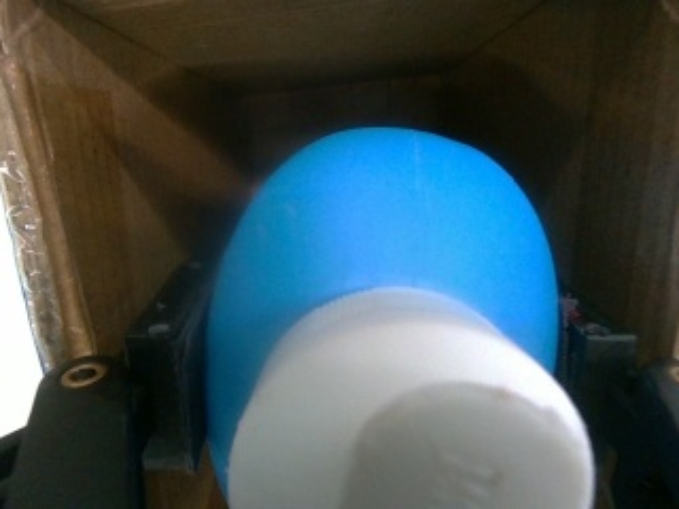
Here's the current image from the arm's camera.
Input: i need the depth for the surface at <236, 41>
(Unit: cm) Reply in plain English.
Output: Looks like 9.4cm.
Input: What's the length of the vector from the surface at <236, 41> to the surface at <637, 297> (cm)? Reply in plain English.
Output: I'd say 8.5cm.
Input: the surface at <622, 170> or the surface at <183, 189> nearer to camera
Reply in plain English.
Output: The surface at <622, 170> is closer to the camera.
Input: What distance is the surface at <637, 297> from the camera at (cm)? Reply in plain English.
Output: Approximately 6.8cm.
